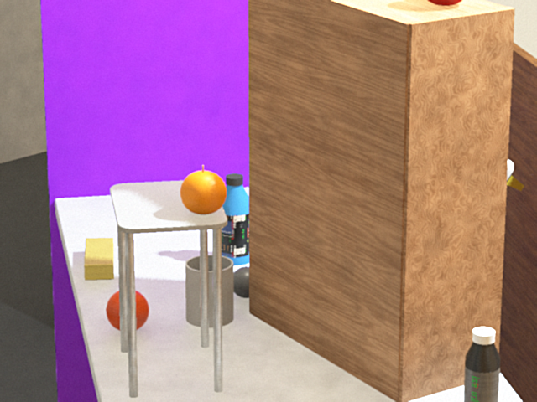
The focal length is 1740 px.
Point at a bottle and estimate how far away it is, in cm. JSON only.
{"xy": [236, 221], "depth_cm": 292.8}
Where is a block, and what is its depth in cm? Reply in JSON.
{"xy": [99, 259], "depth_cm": 290.5}
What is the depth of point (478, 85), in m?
2.356
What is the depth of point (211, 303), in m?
2.686
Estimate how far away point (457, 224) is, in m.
2.405
